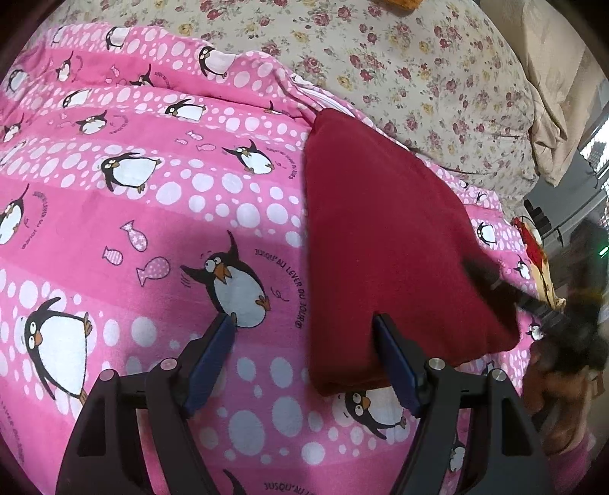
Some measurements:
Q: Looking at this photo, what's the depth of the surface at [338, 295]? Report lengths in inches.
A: Approximately 4.6 inches.
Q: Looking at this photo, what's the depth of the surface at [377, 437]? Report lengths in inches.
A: Approximately 4.3 inches.
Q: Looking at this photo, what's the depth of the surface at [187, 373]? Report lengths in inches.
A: Approximately 2.7 inches.
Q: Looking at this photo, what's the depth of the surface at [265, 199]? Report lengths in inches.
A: Approximately 7.1 inches.
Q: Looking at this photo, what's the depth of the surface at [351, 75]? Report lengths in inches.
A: Approximately 10.8 inches.
